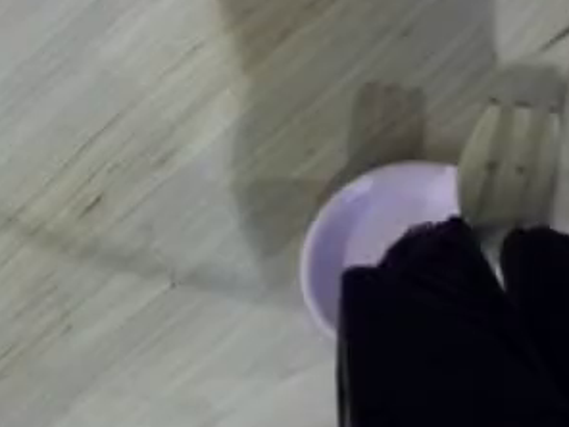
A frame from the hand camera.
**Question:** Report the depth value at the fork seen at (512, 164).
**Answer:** Roughly 7.5 inches

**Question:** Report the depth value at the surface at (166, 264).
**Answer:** Roughly 9.9 inches

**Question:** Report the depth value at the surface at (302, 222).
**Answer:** Roughly 9.8 inches

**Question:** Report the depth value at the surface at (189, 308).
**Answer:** Roughly 10.2 inches

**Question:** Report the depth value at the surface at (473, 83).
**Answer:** Roughly 9.1 inches

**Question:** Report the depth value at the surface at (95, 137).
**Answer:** Roughly 9.1 inches

